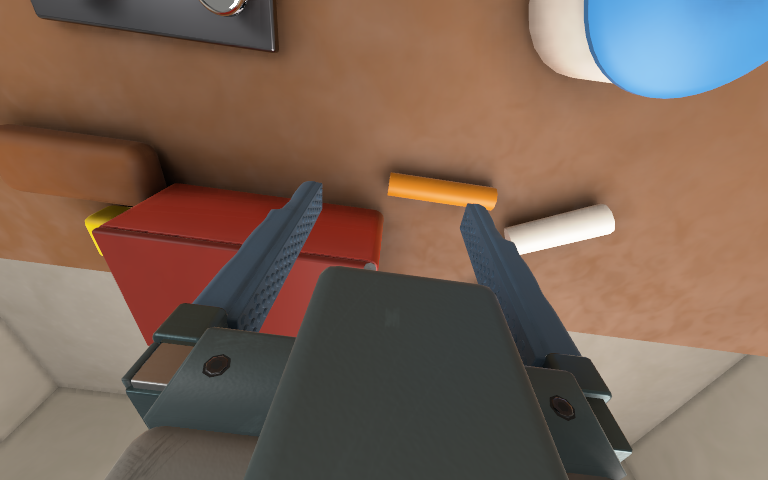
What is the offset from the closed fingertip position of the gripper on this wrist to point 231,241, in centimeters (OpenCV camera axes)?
(-12.3, 2.1, 5.7)

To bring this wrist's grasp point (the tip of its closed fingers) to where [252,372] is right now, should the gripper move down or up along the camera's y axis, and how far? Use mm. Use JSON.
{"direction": "down", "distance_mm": 45}

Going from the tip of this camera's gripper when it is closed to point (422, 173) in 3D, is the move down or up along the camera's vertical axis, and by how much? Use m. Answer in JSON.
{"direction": "up", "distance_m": 0.044}

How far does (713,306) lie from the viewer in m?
0.349

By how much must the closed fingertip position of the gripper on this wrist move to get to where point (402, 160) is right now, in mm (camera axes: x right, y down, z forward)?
(12, -55, 107)

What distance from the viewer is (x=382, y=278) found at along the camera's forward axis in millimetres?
49

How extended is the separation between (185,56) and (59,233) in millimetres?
280

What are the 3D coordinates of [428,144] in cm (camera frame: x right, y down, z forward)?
(4.0, -8.7, 26.5)

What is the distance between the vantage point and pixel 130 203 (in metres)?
0.276

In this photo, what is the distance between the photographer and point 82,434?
1.863 meters

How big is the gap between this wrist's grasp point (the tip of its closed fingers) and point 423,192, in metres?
0.107

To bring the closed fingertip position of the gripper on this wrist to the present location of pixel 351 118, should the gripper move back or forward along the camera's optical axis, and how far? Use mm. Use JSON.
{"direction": "forward", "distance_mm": 89}

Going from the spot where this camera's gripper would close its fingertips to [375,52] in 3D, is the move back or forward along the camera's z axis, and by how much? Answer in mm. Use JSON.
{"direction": "forward", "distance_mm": 62}

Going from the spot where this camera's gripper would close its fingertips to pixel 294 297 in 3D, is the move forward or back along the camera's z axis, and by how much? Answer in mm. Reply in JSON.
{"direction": "forward", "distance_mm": 75}

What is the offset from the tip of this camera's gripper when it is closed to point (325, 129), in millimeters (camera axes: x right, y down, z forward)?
(-58, -80, 95)

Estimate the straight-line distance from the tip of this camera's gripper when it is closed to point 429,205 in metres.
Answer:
0.138

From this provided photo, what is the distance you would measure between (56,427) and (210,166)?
2811 mm

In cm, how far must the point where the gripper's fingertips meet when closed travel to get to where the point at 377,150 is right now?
12.2

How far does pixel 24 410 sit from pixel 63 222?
8.962ft

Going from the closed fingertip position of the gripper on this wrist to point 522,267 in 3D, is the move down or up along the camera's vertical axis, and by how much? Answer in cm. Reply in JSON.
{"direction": "down", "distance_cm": 3.0}
